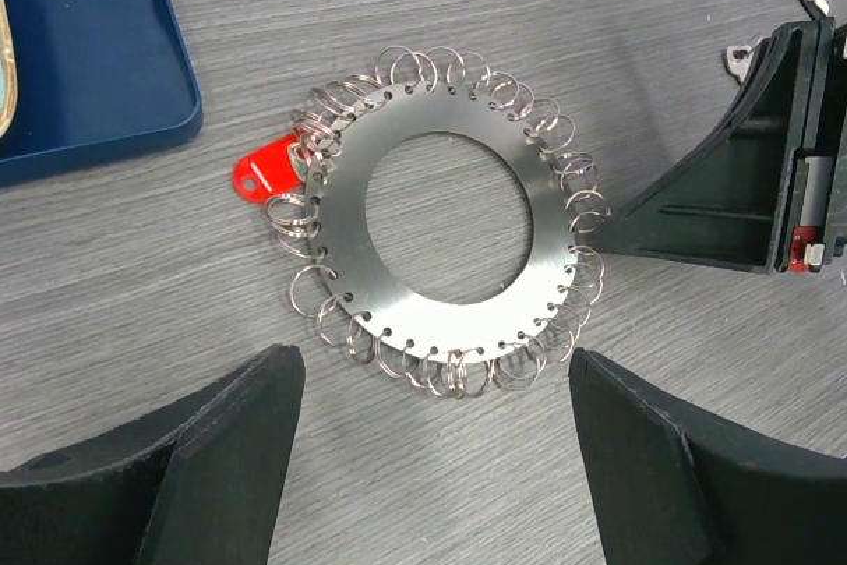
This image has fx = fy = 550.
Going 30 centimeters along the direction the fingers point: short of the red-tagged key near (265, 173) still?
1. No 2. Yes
1
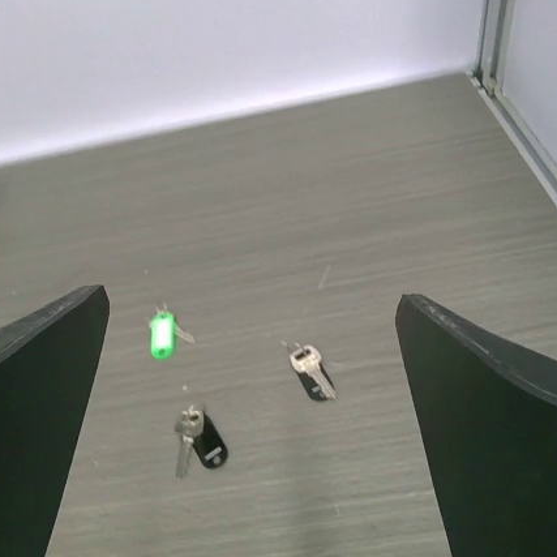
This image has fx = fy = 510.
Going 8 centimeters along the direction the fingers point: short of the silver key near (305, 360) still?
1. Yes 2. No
1
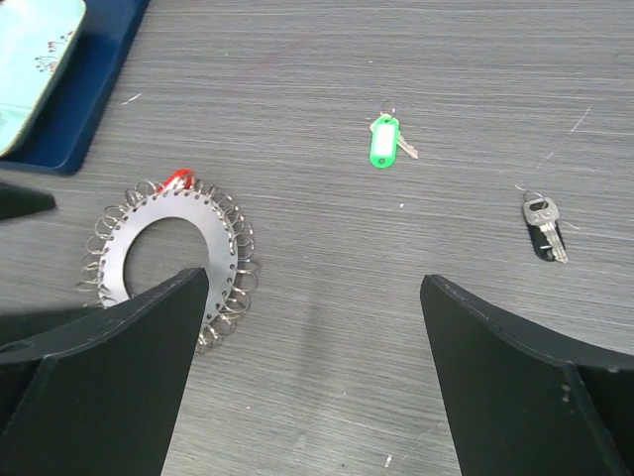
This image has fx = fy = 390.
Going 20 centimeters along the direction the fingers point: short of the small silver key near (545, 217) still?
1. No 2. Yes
1
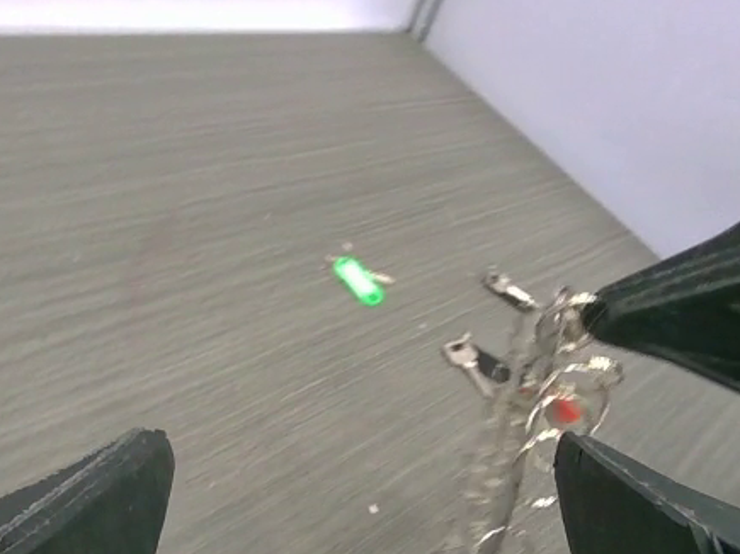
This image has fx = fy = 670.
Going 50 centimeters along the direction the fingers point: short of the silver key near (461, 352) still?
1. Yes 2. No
2
